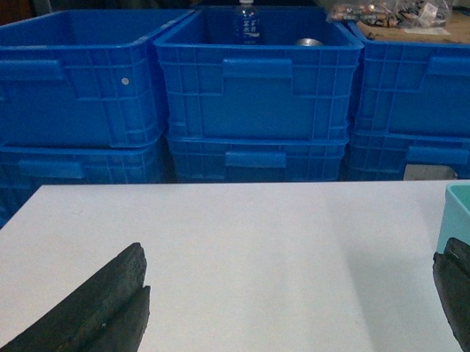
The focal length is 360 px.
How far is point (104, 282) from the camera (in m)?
0.081
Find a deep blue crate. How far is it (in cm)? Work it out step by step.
Location: (451, 90)
Opposite edges: (436, 135), (446, 44)
Size in pixels = √((446 - 436)² + (135 - 44)²) = 92 px
Real size ≈ 15.7 cm
Depth = focal length · real size / size in pixels = 360 · 15.7 / 92 = 61.4 cm
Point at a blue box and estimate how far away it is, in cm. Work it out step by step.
Location: (203, 160)
Opposite edges: (173, 159), (339, 162)
Size in pixels = √((339 - 173)² + (162 - 159)²) = 166 px
Real size ≈ 29.1 cm
Depth = focal length · real size / size in pixels = 360 · 29.1 / 166 = 63.1 cm
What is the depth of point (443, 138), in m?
0.634
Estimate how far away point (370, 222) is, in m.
0.509
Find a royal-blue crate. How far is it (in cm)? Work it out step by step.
Location: (278, 89)
Opposite edges: (165, 74), (352, 74)
Size in pixels = 352 - 165 = 187 px
Real size ≈ 28.9 cm
Depth = focal length · real size / size in pixels = 360 · 28.9 / 187 = 55.6 cm
